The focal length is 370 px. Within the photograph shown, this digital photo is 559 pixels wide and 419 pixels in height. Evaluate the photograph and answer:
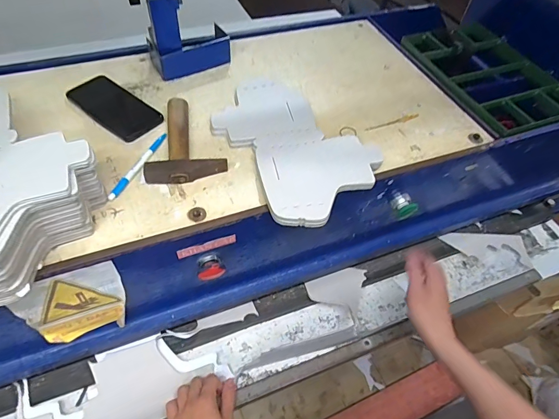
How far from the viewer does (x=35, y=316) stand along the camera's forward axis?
468 mm

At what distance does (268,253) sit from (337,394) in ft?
3.845

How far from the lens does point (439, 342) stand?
0.514 m

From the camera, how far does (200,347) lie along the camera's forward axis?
650mm

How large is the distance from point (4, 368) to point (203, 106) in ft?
1.589

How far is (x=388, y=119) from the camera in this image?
631 mm

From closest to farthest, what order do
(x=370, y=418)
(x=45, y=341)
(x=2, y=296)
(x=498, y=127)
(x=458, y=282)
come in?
(x=2, y=296)
(x=45, y=341)
(x=498, y=127)
(x=458, y=282)
(x=370, y=418)

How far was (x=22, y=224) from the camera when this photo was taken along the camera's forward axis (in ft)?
1.243

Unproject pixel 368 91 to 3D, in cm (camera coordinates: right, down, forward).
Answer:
(15.8, -21.0, 66.8)

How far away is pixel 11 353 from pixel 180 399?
0.246m

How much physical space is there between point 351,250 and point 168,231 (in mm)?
353

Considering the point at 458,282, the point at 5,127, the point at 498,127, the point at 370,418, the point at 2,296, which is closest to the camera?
the point at 2,296

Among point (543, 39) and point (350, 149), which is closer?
point (350, 149)

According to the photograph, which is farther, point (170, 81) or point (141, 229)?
point (170, 81)

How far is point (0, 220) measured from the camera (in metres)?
0.358

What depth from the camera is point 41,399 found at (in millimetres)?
561

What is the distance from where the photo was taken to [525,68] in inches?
29.22

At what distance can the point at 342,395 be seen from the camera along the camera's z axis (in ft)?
4.925

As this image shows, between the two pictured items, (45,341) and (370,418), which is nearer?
(45,341)

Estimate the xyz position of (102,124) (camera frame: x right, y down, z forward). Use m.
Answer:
(-0.274, -0.133, 0.575)

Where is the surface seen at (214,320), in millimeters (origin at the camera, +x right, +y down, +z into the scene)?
(-114, 196, 654)

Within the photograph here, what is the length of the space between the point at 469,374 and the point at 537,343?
1.506m

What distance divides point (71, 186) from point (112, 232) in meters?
0.085
